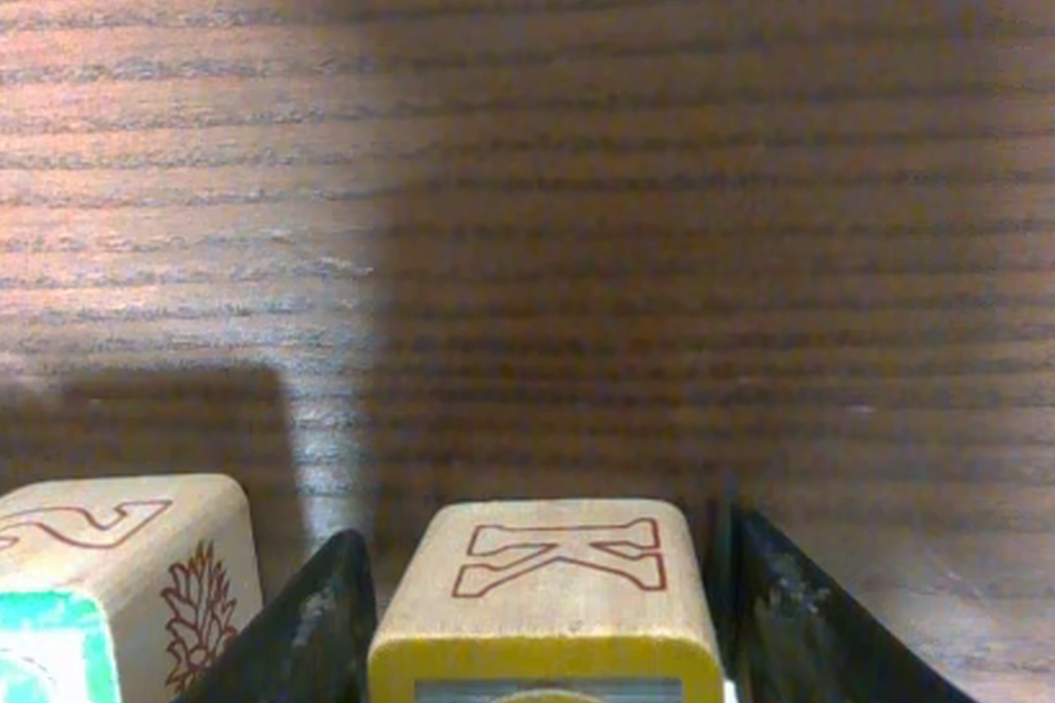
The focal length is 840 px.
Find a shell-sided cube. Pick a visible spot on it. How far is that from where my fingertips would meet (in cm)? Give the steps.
Where the fingertips would meet: at (528, 602), depth ≈ 9.5 cm
Shell-sided cube: at (546, 660), depth ≈ 7.0 cm
Forward = object depth − fingertip depth = 7.0 − 9.5 = -2.5 cm
Right of the fingertips ≈ 0.2 cm
Down from the fingertips ≈ -0.4 cm
Distance = √(forward² + right² + down²) = √((-2.5)² + 0.2² + (-0.4)²) = 2.5 cm
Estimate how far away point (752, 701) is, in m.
0.083
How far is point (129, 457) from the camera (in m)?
0.103
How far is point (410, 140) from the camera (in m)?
0.095
